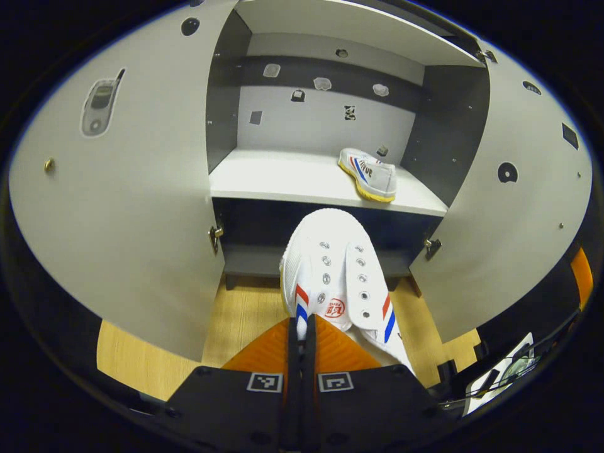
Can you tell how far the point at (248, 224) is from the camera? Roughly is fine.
~51 centimeters
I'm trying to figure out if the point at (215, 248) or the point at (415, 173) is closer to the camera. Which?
The point at (215, 248)
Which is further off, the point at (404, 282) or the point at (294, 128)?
The point at (404, 282)
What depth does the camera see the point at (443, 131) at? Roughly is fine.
~35 centimeters
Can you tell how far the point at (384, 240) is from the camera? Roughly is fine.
~54 centimeters
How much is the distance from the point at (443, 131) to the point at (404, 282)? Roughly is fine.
~51 centimeters
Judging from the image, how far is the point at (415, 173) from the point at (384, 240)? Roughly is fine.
~23 centimeters
